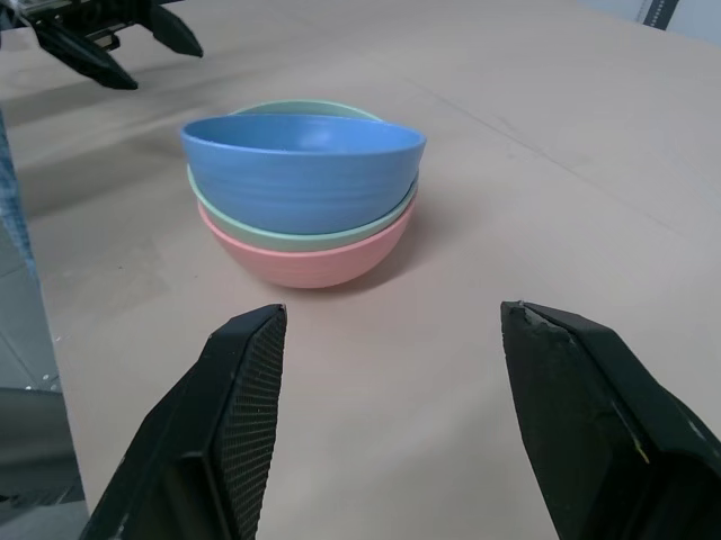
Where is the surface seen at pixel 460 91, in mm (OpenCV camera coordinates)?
(112, -189, 470)

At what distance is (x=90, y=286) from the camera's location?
289 millimetres

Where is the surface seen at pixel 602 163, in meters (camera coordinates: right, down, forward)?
(0.212, -0.091, 0.377)

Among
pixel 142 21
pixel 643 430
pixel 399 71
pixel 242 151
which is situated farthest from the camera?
pixel 399 71

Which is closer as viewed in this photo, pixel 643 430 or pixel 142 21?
pixel 643 430

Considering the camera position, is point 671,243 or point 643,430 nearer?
point 643,430

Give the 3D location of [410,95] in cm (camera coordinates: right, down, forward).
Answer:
(5.9, -18.3, 46.5)

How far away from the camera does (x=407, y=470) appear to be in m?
0.190

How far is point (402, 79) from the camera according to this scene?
49.1 centimetres

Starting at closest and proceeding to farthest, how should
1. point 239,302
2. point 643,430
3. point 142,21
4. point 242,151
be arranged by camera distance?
point 643,430 < point 242,151 < point 239,302 < point 142,21

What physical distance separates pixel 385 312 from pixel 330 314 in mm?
33

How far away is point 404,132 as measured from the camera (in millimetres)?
266

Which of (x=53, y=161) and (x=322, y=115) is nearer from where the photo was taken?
(x=322, y=115)

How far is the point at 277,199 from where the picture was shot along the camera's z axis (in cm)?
20.9

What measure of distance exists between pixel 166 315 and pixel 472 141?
0.973ft

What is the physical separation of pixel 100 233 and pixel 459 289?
0.260 m

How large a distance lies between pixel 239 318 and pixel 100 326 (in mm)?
224

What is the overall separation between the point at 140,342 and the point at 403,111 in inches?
12.66

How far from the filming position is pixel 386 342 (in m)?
0.249

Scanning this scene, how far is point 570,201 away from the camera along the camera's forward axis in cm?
34.1

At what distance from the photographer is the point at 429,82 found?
0.486 meters

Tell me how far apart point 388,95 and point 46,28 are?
29.8cm

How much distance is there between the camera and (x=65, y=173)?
376 mm
